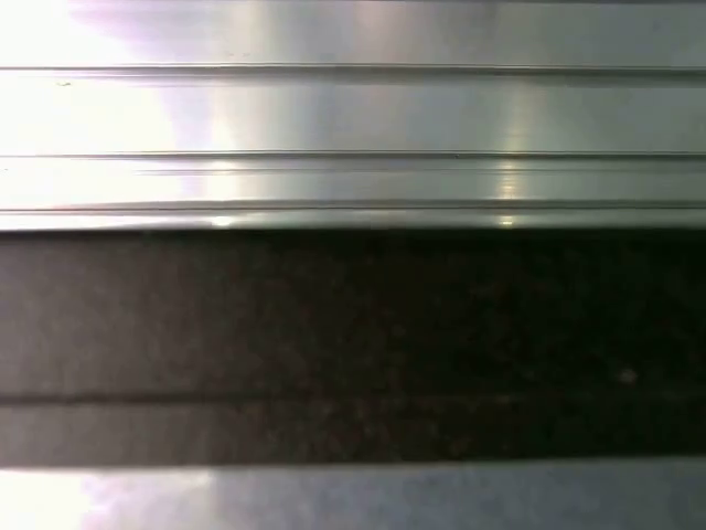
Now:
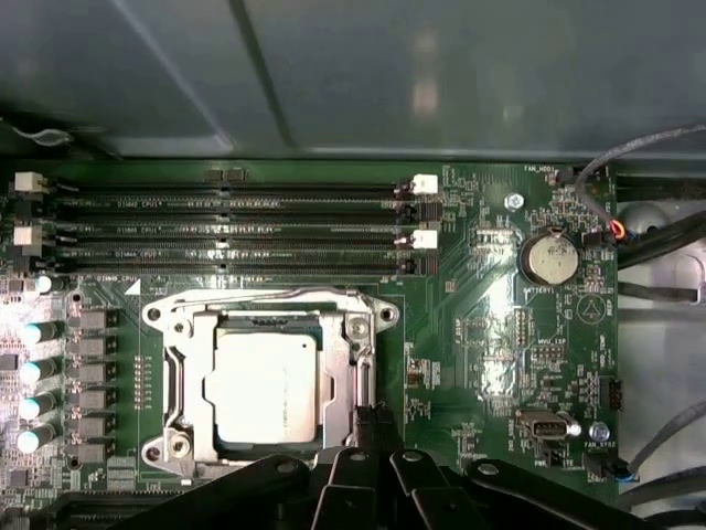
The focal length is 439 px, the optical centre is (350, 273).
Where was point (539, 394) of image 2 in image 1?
out of view
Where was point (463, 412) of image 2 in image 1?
out of view
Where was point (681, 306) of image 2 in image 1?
out of view
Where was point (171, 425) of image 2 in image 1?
out of view
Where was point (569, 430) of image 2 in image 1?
out of view
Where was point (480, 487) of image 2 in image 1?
on the gripper
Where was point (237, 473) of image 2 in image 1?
on the gripper
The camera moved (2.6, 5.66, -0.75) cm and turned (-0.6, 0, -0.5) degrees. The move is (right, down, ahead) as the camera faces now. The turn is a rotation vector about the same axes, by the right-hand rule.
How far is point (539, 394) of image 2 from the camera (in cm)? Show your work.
Same point in image 1: out of view, so can't triangulate
Depth by eye: about 17.8 cm
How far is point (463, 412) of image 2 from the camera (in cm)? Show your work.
Same point in image 1: out of view, so can't triangulate
Depth by eye: about 17.7 cm
